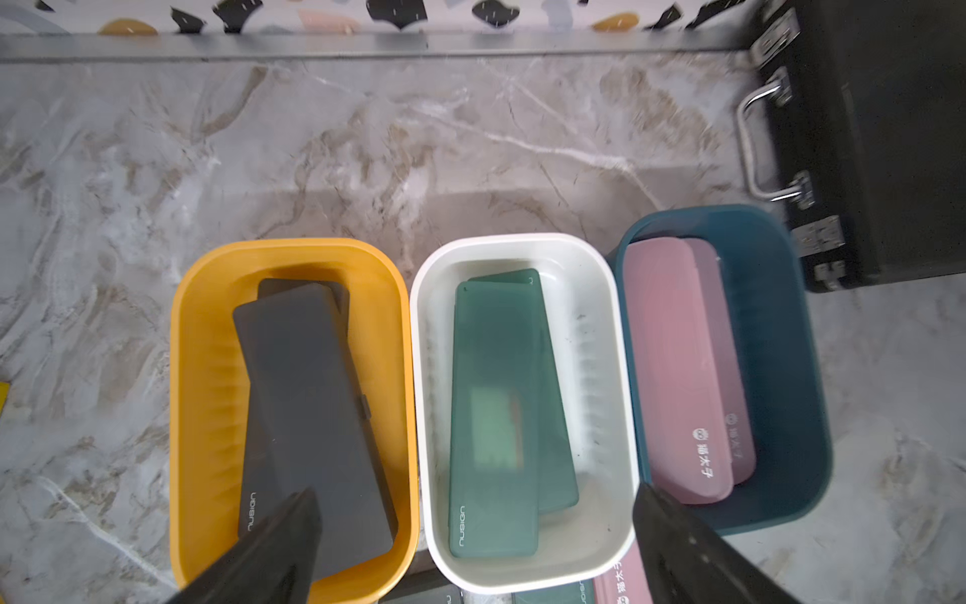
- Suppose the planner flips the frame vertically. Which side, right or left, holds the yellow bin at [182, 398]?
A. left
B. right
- A.
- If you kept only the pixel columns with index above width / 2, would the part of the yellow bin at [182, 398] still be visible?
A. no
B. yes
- A.
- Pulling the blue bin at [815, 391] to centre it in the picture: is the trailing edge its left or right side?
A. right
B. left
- A.
